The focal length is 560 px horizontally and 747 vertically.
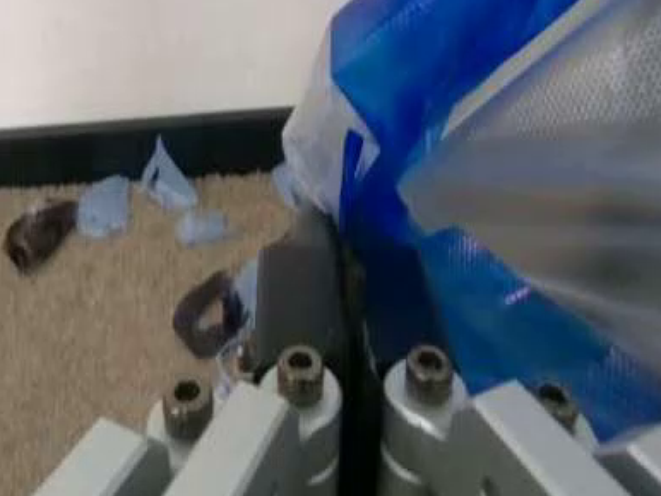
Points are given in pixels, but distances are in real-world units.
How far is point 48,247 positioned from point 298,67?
245mm

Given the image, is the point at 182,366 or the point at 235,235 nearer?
the point at 182,366

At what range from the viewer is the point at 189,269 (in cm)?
44.5

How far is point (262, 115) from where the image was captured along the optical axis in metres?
0.474

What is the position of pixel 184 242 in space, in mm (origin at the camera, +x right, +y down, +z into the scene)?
(-124, -4, 460)

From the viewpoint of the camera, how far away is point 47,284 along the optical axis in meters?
0.440

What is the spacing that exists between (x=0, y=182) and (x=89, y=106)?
0.116 m

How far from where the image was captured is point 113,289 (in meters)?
0.435

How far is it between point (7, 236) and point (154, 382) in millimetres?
198

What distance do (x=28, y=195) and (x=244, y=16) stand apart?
0.249 m

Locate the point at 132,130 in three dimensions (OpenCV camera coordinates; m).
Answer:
(-0.176, -0.078, 0.477)

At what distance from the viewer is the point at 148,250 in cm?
45.7

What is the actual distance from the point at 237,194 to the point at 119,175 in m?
0.114

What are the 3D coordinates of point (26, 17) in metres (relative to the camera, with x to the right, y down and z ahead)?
(-0.248, -0.141, 0.427)

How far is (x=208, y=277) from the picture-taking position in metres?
0.439

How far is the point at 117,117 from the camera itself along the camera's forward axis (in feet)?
1.567

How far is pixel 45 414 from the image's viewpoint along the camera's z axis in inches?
14.66

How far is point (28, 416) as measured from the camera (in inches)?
14.67

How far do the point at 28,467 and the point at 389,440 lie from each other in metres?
0.341
